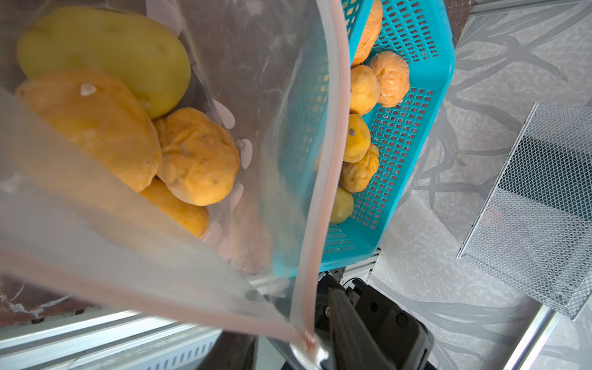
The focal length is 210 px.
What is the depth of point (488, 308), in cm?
51.8
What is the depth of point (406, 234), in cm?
66.8
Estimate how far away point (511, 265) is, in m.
0.455
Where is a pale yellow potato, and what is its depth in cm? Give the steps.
Location: (198, 170)
Endpoints: (195, 109), (200, 205)
Size in the image = sqrt((200 - 195)^2 + (205 - 109)^2) = 96 px
Physical size: about 7.2 cm
Depth = focal length * physical size / size in the image = 210 * 7.2 / 96 = 15.8 cm
